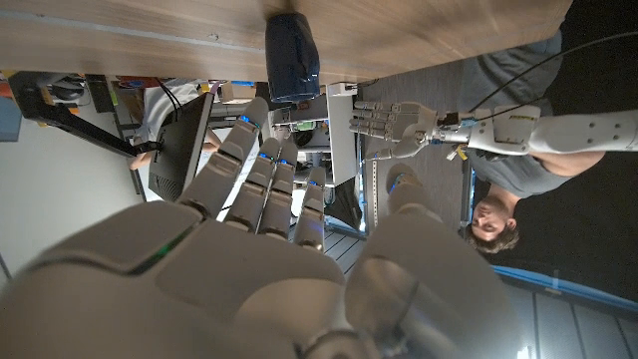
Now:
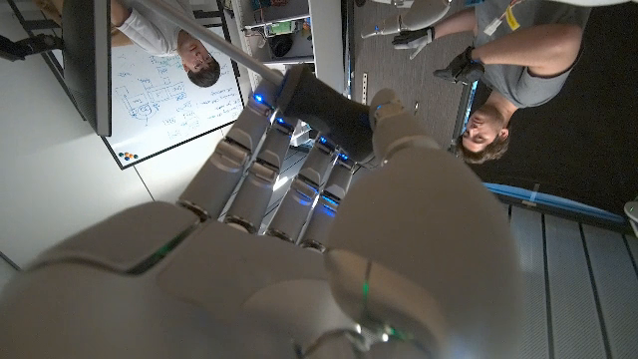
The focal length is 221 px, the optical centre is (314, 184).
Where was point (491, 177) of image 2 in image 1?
[506, 261]
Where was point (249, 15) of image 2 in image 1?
[279, 116]
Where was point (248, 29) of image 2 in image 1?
[277, 126]
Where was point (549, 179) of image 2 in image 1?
[567, 265]
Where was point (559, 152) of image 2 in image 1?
[569, 237]
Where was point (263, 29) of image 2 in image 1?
[290, 126]
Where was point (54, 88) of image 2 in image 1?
[121, 167]
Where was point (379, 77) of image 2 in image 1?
[387, 164]
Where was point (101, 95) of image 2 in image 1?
[188, 182]
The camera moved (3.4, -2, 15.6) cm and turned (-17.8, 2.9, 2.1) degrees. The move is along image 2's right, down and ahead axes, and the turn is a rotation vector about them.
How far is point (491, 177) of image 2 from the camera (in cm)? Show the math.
Same point in image 1: (506, 261)
Lens distortion: small, but non-square pixels can throw off triangulation
Depth: about 191.5 cm
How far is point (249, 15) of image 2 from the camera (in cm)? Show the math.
Same point in image 1: (279, 116)
Lens distortion: small, but non-square pixels can throw off triangulation
Depth: about 211.0 cm
